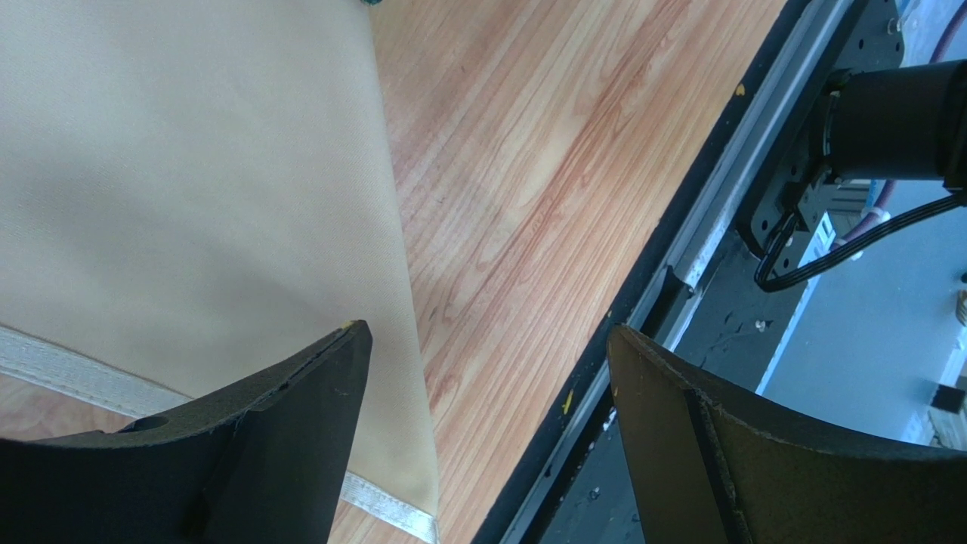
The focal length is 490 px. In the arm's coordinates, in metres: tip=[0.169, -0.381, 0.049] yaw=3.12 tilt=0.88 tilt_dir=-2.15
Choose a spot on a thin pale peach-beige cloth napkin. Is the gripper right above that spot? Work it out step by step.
Thin pale peach-beige cloth napkin: at (202, 233)
Spot straight below the gripper: (430, 312)
Gap right in the image ~ -0.072 m
Gap up in the image ~ 0.032 m
Image right, in the arm's axes = (cos(yaw), sin(yaw)) = (cos(3.12), sin(3.12)) = (-1.000, 0.022)
Image up, in the arm's axes = (-sin(yaw), cos(yaw)) = (-0.022, -1.000)
Move = gap right * image right + gap up * image up = -0.072 * (-1.000, 0.022) + 0.032 * (-0.022, -1.000) = (0.071, -0.034) m
New position = tip + move = (0.169, -0.381) + (0.071, -0.034) = (0.240, -0.415) m
Length of the move = sqrt(0.071**2 + (-0.034)**2) = 0.079 m
Lined up (within 0.02 m)? 0.079 >= 0.02, so no
